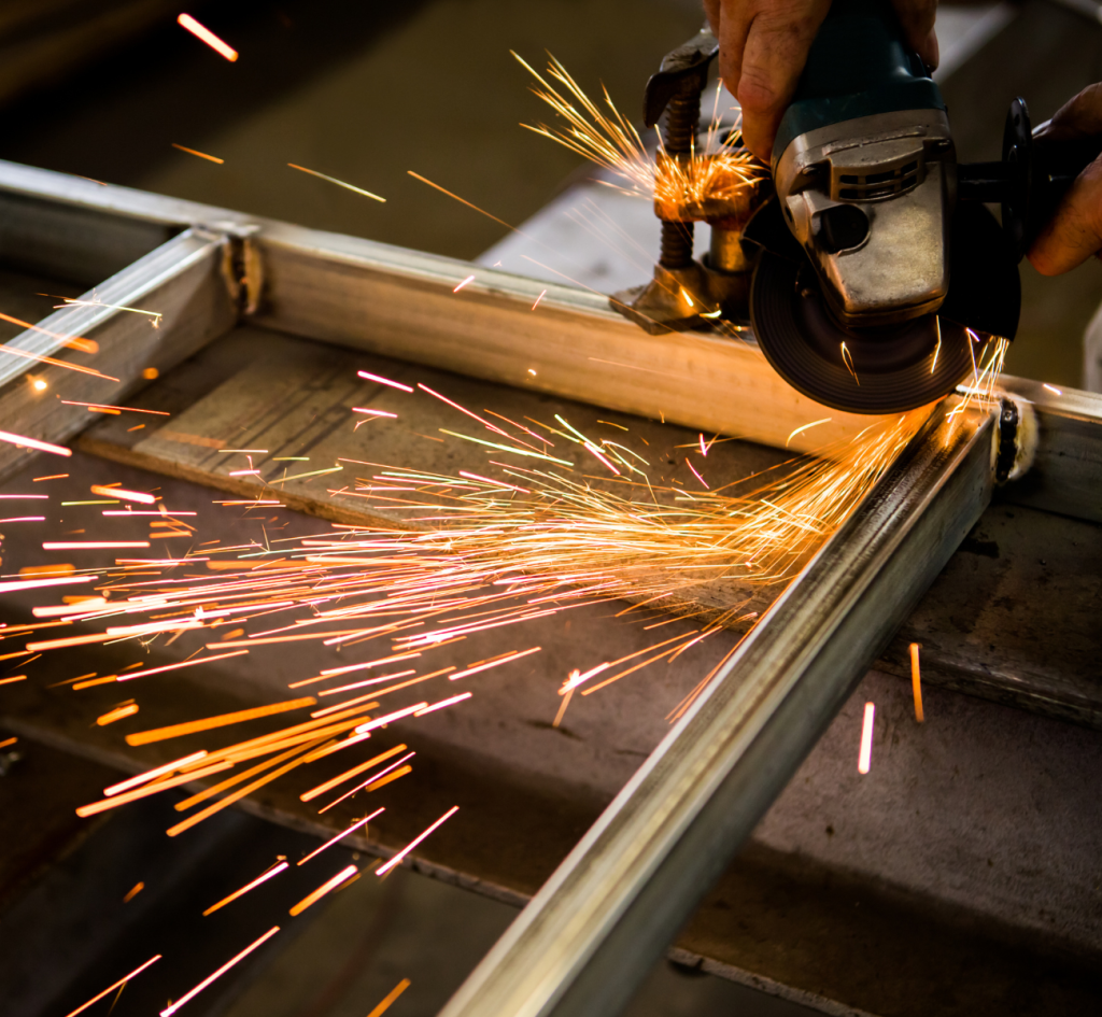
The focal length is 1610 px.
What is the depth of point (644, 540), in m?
0.693
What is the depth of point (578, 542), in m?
0.701
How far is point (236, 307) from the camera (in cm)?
84.6
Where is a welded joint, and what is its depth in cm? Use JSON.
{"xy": [238, 263], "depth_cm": 83.1}
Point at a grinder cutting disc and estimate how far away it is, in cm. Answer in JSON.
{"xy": [887, 349], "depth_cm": 66.6}
